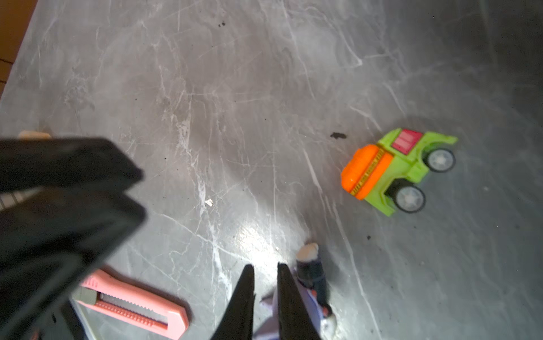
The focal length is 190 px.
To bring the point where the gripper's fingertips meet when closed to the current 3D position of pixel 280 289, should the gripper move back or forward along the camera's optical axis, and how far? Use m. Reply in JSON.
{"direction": "back", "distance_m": 0.019}

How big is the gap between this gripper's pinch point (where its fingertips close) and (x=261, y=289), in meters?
0.067

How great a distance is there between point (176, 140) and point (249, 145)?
0.077 meters

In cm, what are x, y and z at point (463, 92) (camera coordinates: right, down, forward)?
(11.6, -4.0, 11.1)

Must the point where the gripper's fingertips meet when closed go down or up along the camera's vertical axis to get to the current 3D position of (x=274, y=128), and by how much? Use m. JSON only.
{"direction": "up", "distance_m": 0.077}

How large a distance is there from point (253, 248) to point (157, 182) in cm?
11.3

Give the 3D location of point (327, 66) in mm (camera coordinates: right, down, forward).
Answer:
(45, -66, 137)

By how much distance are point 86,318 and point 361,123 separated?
34.1 centimetres

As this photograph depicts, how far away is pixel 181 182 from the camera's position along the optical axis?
0.177 m

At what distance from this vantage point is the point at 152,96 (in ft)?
0.636

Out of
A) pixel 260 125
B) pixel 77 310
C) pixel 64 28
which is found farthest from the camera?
pixel 64 28

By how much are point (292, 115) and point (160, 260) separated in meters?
0.175

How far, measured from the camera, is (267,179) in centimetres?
14.9

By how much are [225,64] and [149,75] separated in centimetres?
9.0

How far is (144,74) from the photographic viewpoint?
19.9 centimetres

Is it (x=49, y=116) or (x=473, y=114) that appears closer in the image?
(x=473, y=114)

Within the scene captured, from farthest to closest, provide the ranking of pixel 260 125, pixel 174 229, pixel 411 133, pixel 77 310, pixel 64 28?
pixel 64 28, pixel 77 310, pixel 174 229, pixel 260 125, pixel 411 133

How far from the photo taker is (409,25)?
121mm

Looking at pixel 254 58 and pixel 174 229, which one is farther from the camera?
pixel 174 229

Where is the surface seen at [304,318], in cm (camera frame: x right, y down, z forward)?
(1.3, 4.7, 6.2)

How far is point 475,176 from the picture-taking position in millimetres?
108

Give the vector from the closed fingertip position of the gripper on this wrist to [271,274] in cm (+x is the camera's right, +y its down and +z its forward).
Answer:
(0.6, 2.8, 5.1)

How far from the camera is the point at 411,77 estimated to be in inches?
4.73

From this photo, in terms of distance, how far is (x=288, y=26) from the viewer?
14.8 centimetres

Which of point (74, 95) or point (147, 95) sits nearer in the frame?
point (147, 95)

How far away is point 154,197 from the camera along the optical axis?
0.188m

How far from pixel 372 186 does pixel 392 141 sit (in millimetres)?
25
